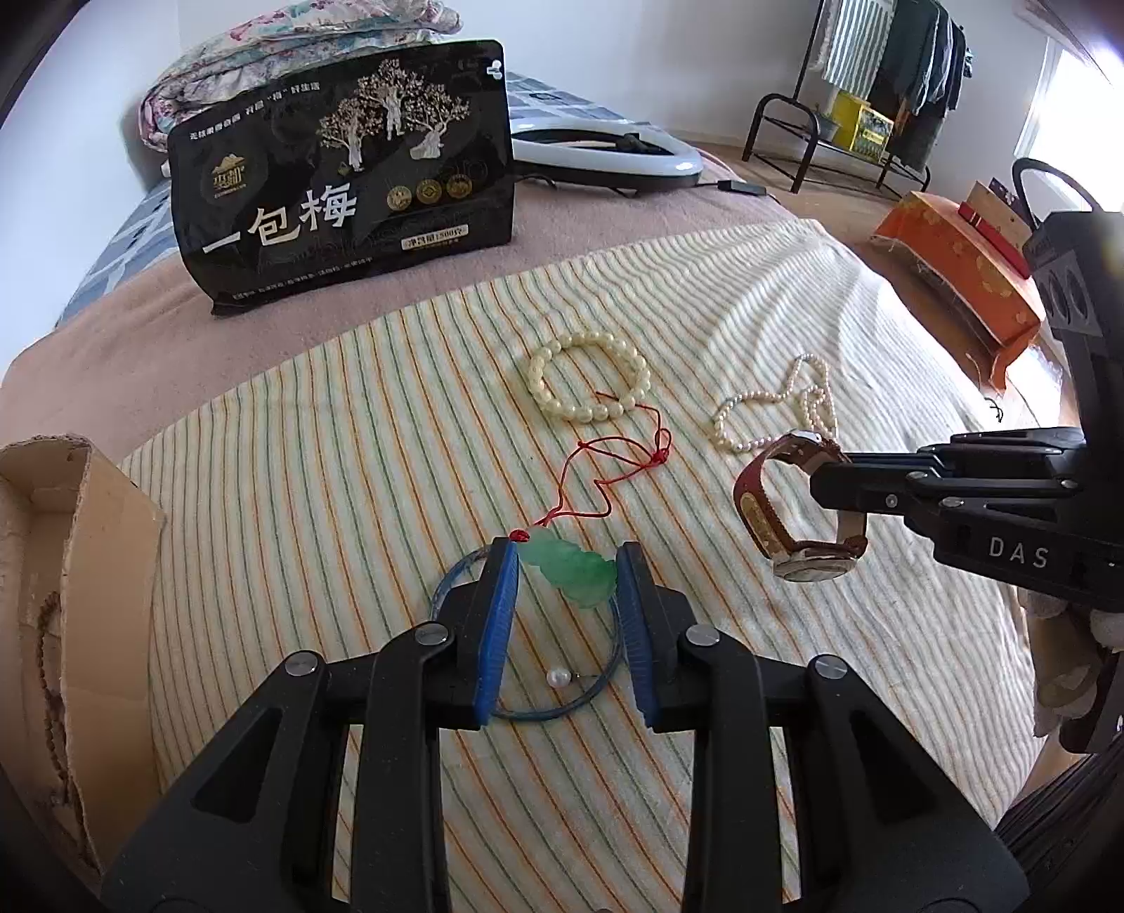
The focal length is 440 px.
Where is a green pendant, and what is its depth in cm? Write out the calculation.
Pixel: (583, 575)
Endpoints: (556, 586), (576, 545)
Span in pixels = sqrt((576 - 556)^2 + (586 - 545)^2) = 46 px
Physical span ≈ 1.3 cm
Distance from the camera = focal length * physical span / span in pixels = 440 * 1.3 / 46 = 12.4 cm
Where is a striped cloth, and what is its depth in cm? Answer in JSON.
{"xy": [317, 496], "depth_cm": 16.6}
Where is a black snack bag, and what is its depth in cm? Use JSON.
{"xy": [376, 163], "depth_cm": 21.4}
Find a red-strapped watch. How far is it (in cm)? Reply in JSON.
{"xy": [798, 559], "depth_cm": 12.8}
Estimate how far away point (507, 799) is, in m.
0.110
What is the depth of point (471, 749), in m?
0.120
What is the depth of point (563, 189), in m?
0.352
